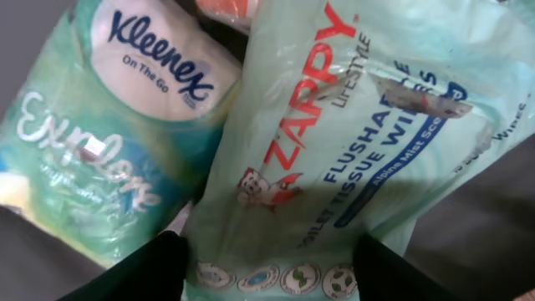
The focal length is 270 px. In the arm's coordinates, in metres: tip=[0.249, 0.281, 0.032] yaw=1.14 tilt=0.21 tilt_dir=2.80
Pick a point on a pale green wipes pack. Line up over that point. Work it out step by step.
Pale green wipes pack: pixel (383, 105)
Spot straight below the gripper: (265, 247)
Offset right in the image ≈ 0.025 m
Offset up in the image ≈ 0.051 m
Image right, in the arm's axes = (cos(yaw), sin(yaw)) = (cos(1.14), sin(1.14)) = (0.418, 0.909)
Image up, in the arm's axes = (-sin(yaw), cos(yaw)) = (-0.909, 0.418)
Move = offset right × image right + offset up × image up = 0.025 × (0.418, 0.909) + 0.051 × (-0.909, 0.418) = (-0.036, 0.044) m
Goal = tip + move = (0.249, 0.281) + (-0.036, 0.044) = (0.213, 0.325) m
Length of the move = √((-0.036)² + 0.044²) = 0.057 m
Already lined up (within 0.02 m)? 0.057 ≥ 0.02, so no
